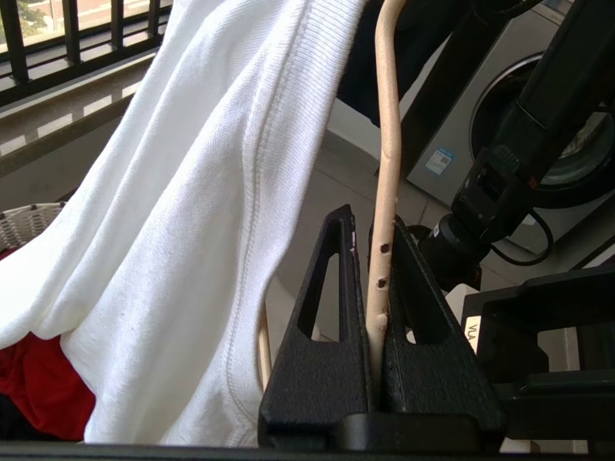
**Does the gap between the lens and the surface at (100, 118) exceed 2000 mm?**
no

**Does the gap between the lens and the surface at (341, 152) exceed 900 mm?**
yes

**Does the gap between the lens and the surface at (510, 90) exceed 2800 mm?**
no

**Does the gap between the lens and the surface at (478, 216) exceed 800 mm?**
no

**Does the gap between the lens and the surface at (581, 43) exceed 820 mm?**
no

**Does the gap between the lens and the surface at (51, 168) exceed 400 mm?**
yes

